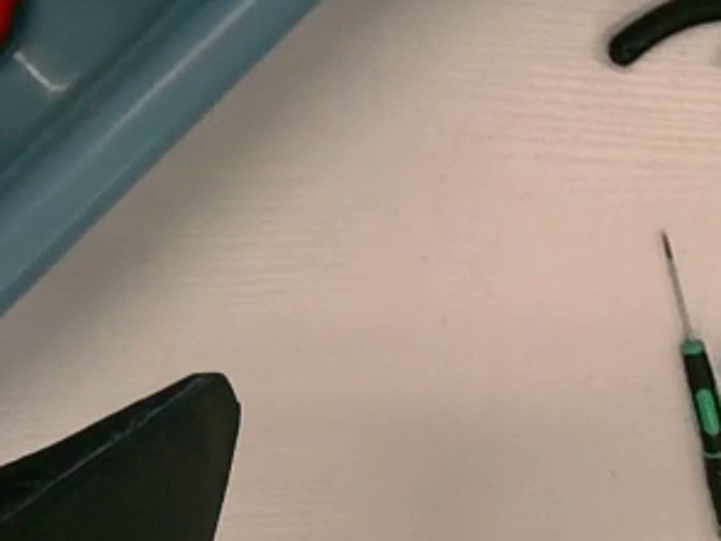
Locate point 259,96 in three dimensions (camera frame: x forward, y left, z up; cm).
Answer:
(34.8, 3.5, 6.2)

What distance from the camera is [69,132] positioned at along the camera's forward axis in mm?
261

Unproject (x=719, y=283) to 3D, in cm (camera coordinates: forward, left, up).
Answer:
(38.3, -15.1, -0.5)

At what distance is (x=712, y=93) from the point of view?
370 millimetres

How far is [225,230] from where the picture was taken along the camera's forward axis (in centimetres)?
35.4

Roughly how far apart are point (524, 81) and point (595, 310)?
0.314ft

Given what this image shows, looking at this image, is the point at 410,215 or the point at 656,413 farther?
the point at 656,413

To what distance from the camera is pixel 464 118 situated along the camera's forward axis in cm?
35.9

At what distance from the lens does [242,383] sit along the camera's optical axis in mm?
364

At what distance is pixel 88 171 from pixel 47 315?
0.364ft

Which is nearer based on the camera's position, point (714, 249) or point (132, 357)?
point (132, 357)

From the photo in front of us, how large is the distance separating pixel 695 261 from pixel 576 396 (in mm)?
75

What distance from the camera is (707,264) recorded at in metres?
0.381

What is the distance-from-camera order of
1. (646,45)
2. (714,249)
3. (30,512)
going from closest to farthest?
1. (30,512)
2. (646,45)
3. (714,249)

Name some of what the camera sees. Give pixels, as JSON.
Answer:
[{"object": "green screwdriver", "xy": [710, 422]}]

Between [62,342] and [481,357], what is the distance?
6.01 inches

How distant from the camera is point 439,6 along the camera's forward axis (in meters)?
0.351

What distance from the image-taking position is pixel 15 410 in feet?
1.166
